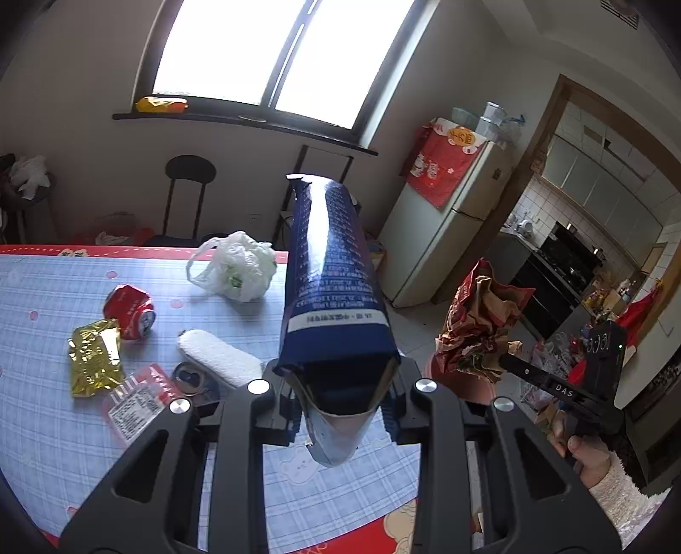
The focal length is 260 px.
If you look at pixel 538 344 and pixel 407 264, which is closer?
pixel 407 264

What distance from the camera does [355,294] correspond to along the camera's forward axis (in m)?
0.079

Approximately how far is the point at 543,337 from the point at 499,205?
6.716 feet

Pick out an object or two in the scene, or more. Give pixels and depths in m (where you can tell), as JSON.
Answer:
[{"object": "fridge", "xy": [447, 229], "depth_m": 1.550}, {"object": "table", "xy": [51, 426]}, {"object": "gold wrapper", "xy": [95, 358]}, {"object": "white plastic bag", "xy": [238, 264], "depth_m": 0.488}, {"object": "crushed red can", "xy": [130, 310], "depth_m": 0.345}, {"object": "white wad", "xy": [221, 356], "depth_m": 0.360}]

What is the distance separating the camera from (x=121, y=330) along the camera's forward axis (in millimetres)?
317

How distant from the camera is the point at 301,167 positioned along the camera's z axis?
1.433 meters

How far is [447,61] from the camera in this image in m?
1.280

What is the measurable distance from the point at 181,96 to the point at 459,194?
164.5 cm

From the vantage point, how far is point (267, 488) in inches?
10.21

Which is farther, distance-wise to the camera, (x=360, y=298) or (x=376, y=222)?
(x=376, y=222)

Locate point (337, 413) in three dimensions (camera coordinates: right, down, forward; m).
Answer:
(-0.001, 0.039, 0.066)

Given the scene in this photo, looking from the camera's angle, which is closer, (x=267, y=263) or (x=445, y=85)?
(x=267, y=263)

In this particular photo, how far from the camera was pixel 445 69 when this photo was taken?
132.6 centimetres

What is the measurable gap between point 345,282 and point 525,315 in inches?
139.86

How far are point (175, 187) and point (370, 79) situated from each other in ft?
4.461

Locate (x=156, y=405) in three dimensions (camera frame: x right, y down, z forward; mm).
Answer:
(-232, 166, 237)

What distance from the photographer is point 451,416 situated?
0.203 feet

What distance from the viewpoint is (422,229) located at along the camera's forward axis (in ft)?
5.517
